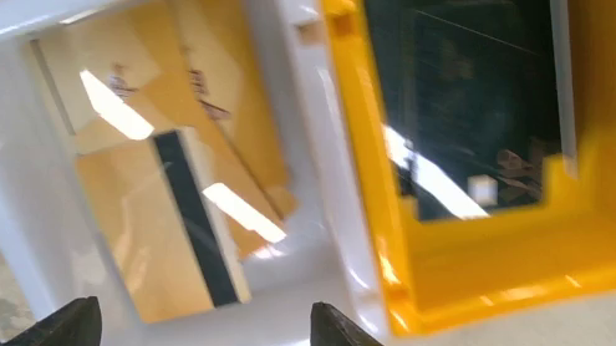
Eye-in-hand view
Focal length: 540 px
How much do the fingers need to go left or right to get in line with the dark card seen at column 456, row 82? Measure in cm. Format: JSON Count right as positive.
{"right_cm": 9.4}

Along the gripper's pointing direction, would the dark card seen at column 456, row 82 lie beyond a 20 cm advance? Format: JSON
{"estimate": false}

